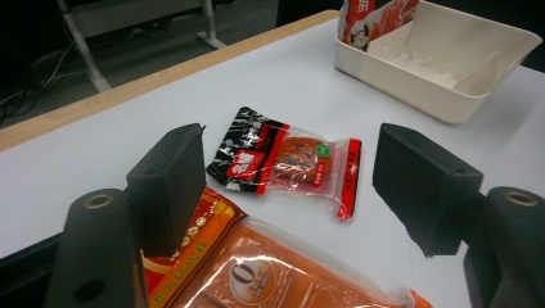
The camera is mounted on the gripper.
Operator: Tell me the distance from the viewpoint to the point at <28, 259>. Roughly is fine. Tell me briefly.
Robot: Somewhere near 0.06 m.
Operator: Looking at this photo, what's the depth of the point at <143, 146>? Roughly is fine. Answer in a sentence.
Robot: I'd estimate 0.33 m.
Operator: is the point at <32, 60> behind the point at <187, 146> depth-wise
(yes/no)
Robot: yes
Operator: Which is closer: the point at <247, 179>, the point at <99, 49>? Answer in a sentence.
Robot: The point at <247, 179> sits closer.
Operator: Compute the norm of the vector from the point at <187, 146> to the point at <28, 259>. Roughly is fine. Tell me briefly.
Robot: Estimated: 0.05 m.
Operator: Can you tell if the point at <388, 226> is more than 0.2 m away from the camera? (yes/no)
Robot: yes
